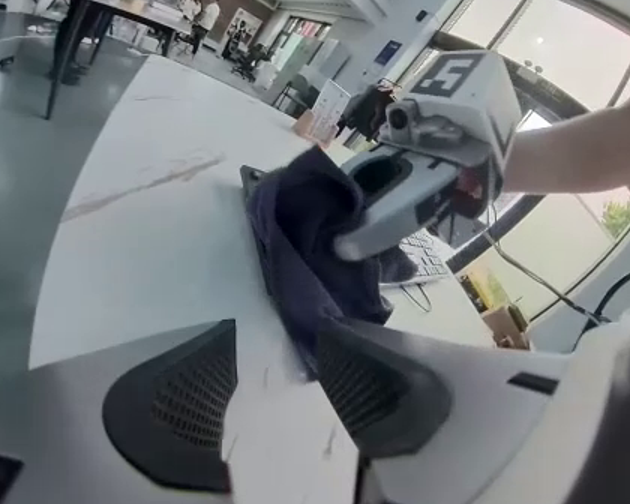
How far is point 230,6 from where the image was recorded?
321.3 centimetres

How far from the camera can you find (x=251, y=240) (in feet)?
0.579

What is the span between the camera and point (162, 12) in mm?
798

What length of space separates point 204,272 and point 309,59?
4.824m

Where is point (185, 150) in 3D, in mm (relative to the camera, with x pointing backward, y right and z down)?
(-181, -126, -97)

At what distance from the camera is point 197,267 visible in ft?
0.429

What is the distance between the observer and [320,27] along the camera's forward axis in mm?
3696

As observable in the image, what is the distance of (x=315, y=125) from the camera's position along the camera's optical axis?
47.3 centimetres

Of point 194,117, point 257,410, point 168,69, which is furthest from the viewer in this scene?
point 168,69

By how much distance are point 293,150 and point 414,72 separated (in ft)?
12.751

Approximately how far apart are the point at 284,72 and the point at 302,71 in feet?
1.913

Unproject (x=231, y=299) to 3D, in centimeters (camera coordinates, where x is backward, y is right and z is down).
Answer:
(-13.6, -5.1, 3.1)

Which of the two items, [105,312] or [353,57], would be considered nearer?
[105,312]

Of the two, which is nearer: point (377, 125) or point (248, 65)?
point (377, 125)

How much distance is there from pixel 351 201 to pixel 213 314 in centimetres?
10.4

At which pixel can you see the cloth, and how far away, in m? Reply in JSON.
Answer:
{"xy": [305, 228], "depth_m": 0.131}

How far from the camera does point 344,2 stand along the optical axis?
2.931 meters

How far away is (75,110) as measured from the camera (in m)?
0.742
